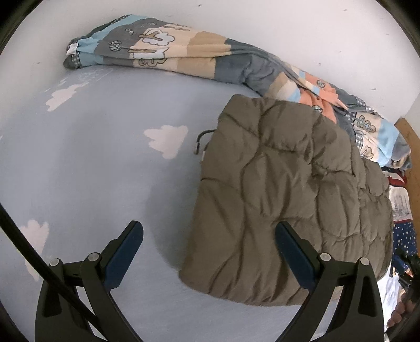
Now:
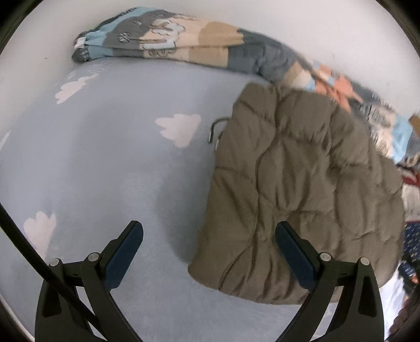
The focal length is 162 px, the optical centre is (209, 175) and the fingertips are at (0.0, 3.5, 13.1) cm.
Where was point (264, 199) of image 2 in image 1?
[249, 207]
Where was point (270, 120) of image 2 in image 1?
[254, 132]
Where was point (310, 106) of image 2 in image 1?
[293, 117]
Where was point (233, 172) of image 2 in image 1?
[219, 182]
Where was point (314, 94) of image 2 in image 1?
[297, 104]
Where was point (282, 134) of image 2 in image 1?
[264, 145]
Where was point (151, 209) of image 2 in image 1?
[140, 217]
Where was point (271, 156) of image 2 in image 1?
[254, 167]
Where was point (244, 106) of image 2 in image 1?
[229, 118]
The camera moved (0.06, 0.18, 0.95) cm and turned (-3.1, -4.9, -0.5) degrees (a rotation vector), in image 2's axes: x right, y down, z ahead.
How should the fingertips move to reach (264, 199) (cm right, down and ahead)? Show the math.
In image 1: (249, 207)
Lens distortion: small
Without the rotation = (249, 207) rotated by (3.1, 4.9, 0.5) degrees = (263, 199)
Disparity in x = 263 - 264 = -1 px, too small to triangulate
Estimated depth ~ 13.3 cm
Right of the camera ~ 4.8 cm
Down from the camera ~ 2.0 cm
Offset = (right, down, depth) - fingertips = (4.8, 2.0, 13.3) - (0.0, 3.5, 13.1) = (4.8, -1.5, 0.2) cm
Between the fingers? maybe
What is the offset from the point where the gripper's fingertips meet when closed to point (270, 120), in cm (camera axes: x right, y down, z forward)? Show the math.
In image 1: (254, 132)
Lens distortion: small
Without the rotation = (254, 132) rotated by (3.1, 4.9, 0.5) degrees = (271, 122)
Disparity in y = 122 - 120 = 2 px, too small to triangulate
Estimated depth ~ 18.3 cm
Right of the camera ~ 7.6 cm
Down from the camera ~ -6.9 cm
Offset = (right, down, depth) - fingertips = (7.6, -6.9, 18.3) - (0.0, 3.5, 13.1) = (7.6, -10.4, 5.2) cm
Between the fingers? no
